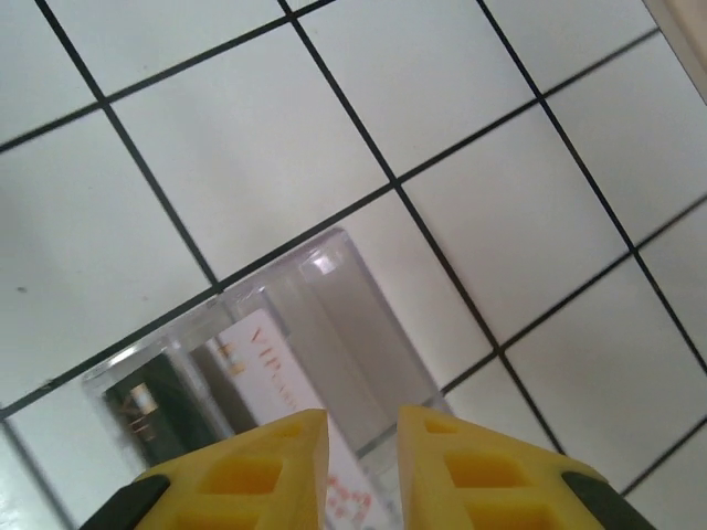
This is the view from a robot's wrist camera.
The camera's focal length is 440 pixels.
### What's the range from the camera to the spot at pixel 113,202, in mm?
194 mm

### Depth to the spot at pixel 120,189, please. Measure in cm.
19.5 cm

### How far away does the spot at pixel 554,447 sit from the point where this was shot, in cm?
22.1 cm

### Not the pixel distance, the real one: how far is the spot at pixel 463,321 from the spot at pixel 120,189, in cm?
17.3 cm

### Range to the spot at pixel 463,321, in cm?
21.9 cm

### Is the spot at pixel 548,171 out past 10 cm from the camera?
yep

